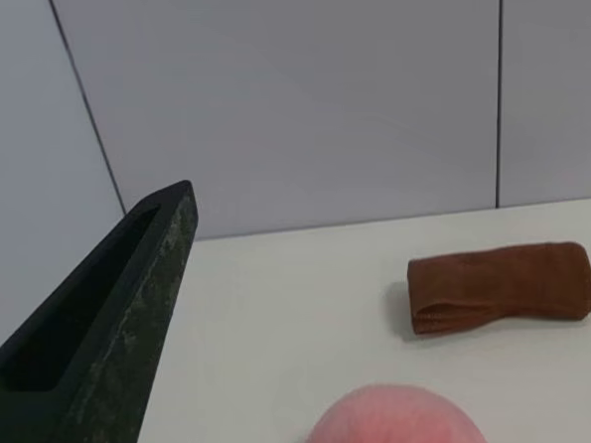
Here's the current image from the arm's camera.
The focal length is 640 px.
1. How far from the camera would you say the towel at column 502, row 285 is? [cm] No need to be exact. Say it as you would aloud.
fifty-one centimetres
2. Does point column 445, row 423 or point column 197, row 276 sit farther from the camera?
point column 197, row 276
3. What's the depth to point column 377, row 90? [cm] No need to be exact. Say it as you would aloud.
sixty-two centimetres
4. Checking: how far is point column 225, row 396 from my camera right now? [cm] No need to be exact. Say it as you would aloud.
fifty-four centimetres
